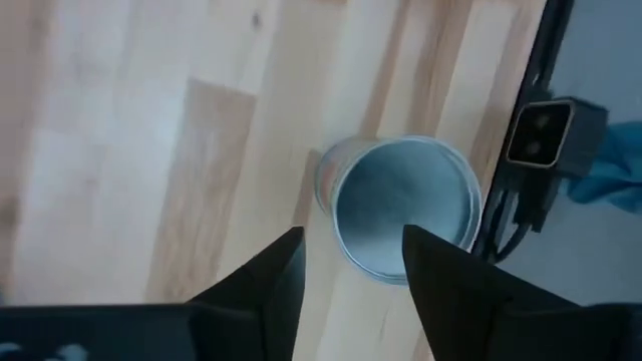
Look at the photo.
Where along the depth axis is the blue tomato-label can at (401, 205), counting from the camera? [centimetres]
15.8 centimetres, roughly.
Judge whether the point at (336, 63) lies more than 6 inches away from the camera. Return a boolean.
true
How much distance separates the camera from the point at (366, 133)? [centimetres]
It's roughly 23.3 centimetres from the lens.
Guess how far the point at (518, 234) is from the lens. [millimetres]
Its depth is about 230 millimetres.
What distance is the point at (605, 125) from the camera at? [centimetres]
I'd say 19.4 centimetres.
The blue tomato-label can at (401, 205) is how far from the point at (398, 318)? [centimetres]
I get 13.6 centimetres.
